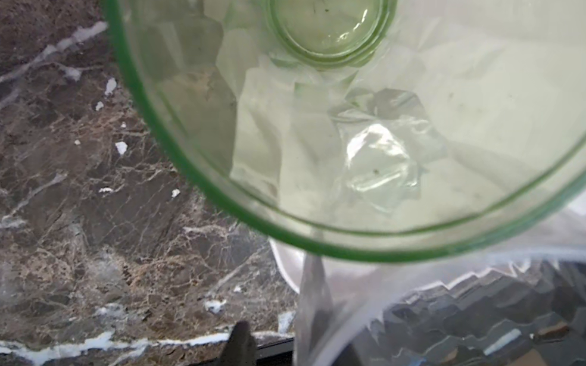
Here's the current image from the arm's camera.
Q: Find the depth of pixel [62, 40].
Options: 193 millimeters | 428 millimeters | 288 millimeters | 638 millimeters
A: 193 millimeters
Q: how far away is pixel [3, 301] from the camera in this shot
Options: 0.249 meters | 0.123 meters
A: 0.249 meters
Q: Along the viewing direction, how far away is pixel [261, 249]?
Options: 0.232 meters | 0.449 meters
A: 0.232 meters
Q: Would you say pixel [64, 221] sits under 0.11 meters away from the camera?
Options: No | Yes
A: No
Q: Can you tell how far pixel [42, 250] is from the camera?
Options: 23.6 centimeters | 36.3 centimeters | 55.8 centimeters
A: 23.6 centimeters
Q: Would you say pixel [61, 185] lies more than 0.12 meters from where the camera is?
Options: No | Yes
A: Yes
